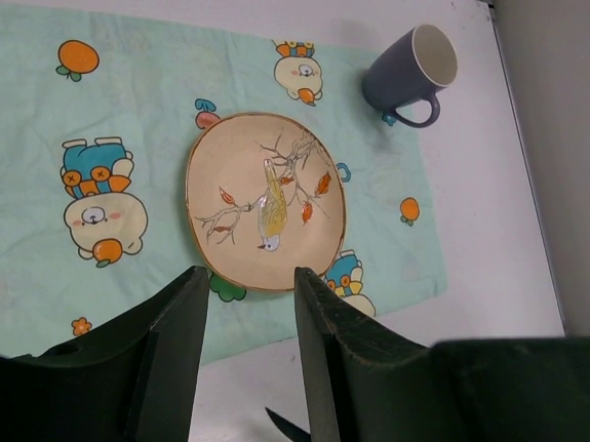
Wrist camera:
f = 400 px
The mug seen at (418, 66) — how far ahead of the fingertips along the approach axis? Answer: 35.9 centimetres
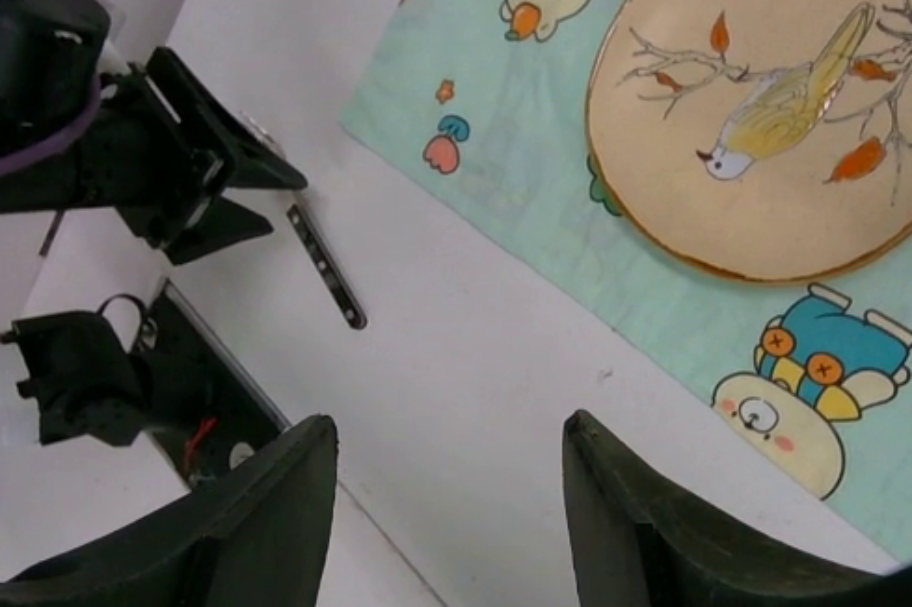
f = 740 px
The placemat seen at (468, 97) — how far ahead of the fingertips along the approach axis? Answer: 34.6 centimetres
